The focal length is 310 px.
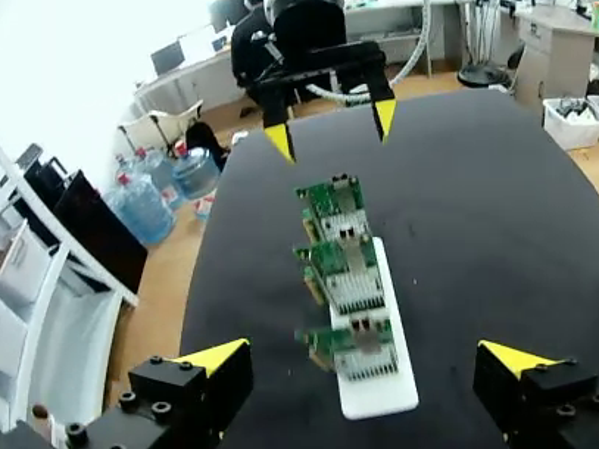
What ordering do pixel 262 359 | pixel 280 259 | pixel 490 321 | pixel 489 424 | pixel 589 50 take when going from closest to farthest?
1. pixel 489 424
2. pixel 490 321
3. pixel 262 359
4. pixel 280 259
5. pixel 589 50

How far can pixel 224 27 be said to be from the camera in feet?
7.339

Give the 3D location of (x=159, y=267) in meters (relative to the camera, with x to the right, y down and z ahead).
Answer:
(-0.849, 0.244, 1.715)

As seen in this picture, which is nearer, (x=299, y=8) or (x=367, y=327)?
(x=367, y=327)

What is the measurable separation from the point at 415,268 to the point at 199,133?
2034mm

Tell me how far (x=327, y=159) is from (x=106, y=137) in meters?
2.214

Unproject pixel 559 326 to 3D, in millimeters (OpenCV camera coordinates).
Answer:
(289, 118, 244)

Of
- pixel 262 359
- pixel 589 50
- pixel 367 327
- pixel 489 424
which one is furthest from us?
pixel 589 50

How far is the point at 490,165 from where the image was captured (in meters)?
0.443

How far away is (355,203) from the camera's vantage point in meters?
0.311

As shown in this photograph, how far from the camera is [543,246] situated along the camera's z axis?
0.317 metres

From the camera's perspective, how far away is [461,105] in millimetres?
589

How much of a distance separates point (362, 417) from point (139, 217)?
5.972 ft

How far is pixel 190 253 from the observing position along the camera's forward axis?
67.21 inches

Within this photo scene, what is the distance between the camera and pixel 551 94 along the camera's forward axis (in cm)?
134.5

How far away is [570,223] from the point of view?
32.0 centimetres

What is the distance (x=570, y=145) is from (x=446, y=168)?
1.642 meters

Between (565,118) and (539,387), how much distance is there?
6.619 feet

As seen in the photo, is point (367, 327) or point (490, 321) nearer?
point (367, 327)

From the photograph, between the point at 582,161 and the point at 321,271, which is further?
the point at 582,161

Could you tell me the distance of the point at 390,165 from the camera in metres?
0.515

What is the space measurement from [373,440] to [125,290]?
164.9 centimetres

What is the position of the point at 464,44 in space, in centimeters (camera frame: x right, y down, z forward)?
(133.0, -158.5, 206.3)
